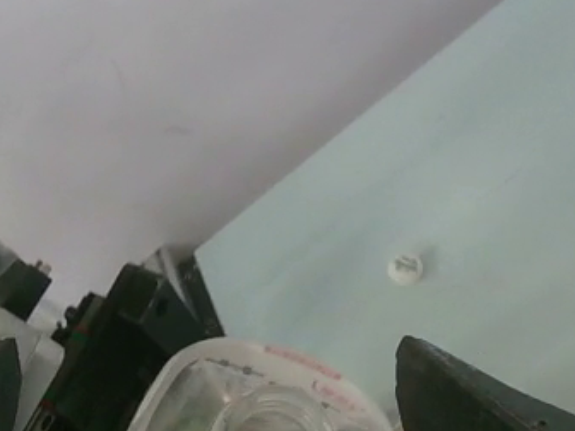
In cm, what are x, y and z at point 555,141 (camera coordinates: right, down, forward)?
(24.3, -6.6, 64.9)

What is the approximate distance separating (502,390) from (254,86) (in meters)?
0.771

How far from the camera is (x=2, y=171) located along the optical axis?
0.799m

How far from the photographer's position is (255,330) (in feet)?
2.320

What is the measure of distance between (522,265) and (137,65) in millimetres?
483

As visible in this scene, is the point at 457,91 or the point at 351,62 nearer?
the point at 457,91

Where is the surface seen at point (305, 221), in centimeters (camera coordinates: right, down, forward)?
(1.9, 0.8, 78.4)

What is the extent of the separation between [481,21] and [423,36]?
0.253 feet

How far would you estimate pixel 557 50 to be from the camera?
2.393ft

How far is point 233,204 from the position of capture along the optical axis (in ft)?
3.054

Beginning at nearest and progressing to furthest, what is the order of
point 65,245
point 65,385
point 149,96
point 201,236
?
point 65,385, point 149,96, point 65,245, point 201,236

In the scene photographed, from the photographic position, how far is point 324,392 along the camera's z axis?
187mm

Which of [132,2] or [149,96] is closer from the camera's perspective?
[132,2]

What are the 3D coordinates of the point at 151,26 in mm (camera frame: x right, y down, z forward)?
(-158, -217, 777)

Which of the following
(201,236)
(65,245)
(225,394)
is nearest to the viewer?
(225,394)

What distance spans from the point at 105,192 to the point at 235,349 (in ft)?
2.308

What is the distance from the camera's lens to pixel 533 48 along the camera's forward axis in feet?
2.477

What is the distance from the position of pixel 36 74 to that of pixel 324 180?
0.357 m

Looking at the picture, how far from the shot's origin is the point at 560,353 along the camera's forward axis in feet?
1.662

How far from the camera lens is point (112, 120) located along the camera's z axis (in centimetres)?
81.5

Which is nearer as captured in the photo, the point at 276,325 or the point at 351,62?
the point at 276,325

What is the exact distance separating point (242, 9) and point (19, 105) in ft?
0.930

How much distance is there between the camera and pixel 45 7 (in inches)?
28.63
